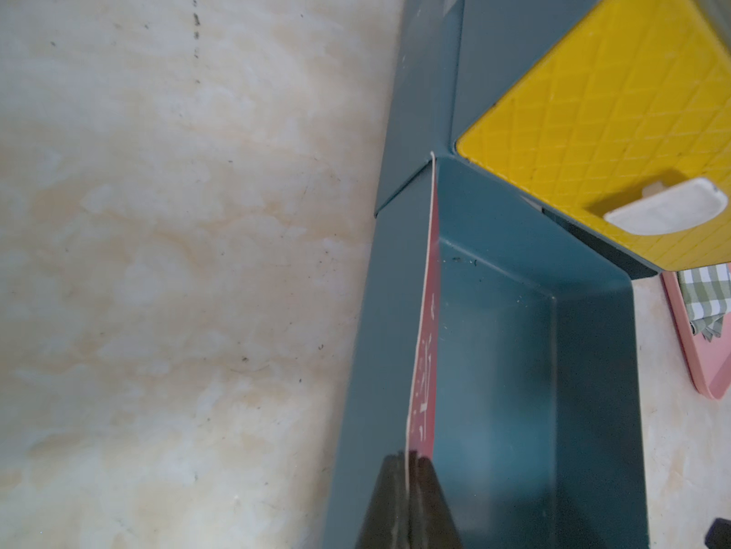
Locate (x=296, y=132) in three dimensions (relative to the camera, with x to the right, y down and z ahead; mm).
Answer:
(-37, -74, 180)

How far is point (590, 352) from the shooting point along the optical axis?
0.654 ft

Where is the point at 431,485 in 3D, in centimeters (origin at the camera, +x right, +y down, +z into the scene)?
(1.7, 4.9, 7.3)

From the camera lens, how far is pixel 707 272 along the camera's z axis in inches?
14.20

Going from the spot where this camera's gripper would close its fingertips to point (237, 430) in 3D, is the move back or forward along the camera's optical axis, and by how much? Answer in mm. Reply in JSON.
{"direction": "forward", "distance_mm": 51}

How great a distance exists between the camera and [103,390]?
12.9cm

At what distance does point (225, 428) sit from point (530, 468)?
0.192 metres

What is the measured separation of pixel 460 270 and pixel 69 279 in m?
0.190

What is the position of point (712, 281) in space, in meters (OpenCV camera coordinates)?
(0.461, 0.007, 0.362)

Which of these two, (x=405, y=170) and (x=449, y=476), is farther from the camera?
(x=449, y=476)

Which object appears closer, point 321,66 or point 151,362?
point 151,362

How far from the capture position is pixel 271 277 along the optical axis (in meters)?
0.161

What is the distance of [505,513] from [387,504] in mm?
169

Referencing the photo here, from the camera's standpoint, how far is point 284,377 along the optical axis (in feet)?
0.510

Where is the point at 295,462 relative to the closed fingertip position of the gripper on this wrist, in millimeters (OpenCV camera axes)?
(-43, 31, 58)

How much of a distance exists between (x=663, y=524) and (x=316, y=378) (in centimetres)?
38.6

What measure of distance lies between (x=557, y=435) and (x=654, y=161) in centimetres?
18.7

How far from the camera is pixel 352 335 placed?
0.565 feet

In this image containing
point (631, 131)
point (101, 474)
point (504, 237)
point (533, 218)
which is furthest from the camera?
point (504, 237)

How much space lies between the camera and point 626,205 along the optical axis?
11.1cm

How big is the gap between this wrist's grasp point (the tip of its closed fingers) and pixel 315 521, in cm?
8.7

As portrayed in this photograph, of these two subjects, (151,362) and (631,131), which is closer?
(631,131)

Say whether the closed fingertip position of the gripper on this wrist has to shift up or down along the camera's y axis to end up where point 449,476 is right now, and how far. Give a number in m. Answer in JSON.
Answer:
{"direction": "down", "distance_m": 0.057}

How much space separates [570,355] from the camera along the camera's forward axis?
0.211 m

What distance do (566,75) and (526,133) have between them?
2.0 centimetres

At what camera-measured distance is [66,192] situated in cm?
13.6

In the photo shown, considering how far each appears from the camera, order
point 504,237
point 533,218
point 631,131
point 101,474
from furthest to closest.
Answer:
point 504,237 > point 533,218 > point 101,474 > point 631,131
